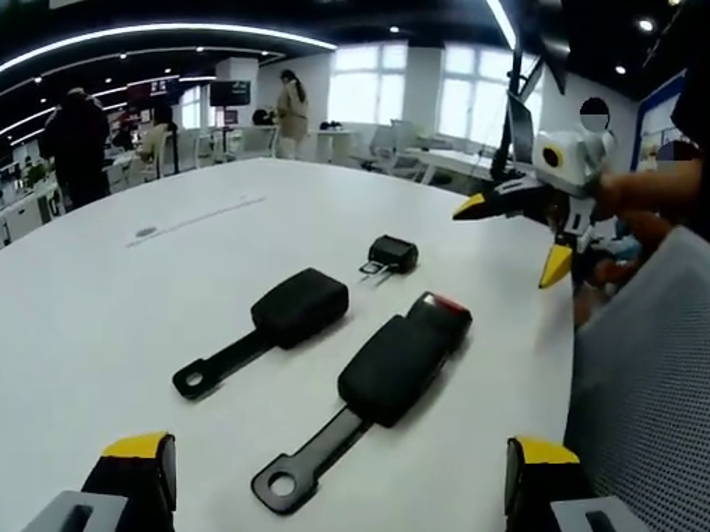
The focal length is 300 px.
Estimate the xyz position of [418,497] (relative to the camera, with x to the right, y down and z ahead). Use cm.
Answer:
(3.9, 13.1, 12.9)

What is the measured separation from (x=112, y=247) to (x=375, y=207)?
49.0 cm

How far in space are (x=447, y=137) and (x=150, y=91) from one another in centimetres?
497.7

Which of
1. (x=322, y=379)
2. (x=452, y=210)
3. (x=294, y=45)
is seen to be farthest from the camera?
(x=294, y=45)

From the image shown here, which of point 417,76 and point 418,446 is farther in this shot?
point 417,76

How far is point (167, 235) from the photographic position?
0.410 m

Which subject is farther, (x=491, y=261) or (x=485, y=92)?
(x=485, y=92)

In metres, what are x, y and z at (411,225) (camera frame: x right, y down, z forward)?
(0.097, -0.070, 0.500)

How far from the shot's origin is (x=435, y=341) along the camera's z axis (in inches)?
7.94

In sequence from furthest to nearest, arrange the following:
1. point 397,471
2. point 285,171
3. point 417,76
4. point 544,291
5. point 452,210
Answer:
point 417,76
point 285,171
point 452,210
point 544,291
point 397,471

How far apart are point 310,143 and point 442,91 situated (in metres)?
2.092

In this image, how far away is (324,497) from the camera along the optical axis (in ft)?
0.414

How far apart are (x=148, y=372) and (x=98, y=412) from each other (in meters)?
0.058

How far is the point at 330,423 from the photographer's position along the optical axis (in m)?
0.167

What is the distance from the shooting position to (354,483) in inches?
5.34

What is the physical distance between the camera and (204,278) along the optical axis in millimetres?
308

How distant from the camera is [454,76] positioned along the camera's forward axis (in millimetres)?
3509

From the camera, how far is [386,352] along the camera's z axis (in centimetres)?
19.3

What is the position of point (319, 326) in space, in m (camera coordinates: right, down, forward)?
(-0.030, 0.051, 0.245)

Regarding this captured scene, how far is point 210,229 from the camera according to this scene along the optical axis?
1.416 feet

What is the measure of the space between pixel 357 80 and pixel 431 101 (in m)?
1.392

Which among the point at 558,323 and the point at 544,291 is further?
the point at 544,291

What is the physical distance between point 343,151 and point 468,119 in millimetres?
1901
